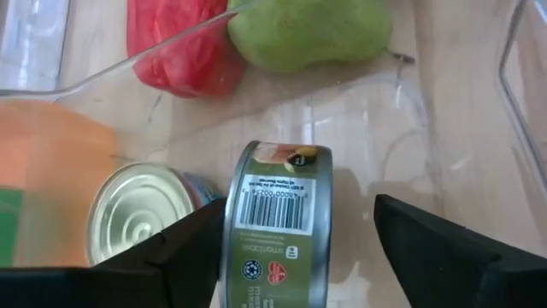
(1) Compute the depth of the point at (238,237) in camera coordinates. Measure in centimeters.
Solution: 9.0
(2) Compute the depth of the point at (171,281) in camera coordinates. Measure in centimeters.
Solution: 6.2
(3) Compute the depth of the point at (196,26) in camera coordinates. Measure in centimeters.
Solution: 15.3
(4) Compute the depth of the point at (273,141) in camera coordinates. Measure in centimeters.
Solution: 19.3
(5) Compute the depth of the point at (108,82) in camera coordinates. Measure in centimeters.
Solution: 26.1
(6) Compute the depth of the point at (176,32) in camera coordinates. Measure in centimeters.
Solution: 15.6
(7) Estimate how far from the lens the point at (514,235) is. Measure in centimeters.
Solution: 14.0
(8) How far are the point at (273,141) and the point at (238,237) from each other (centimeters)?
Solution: 11.0
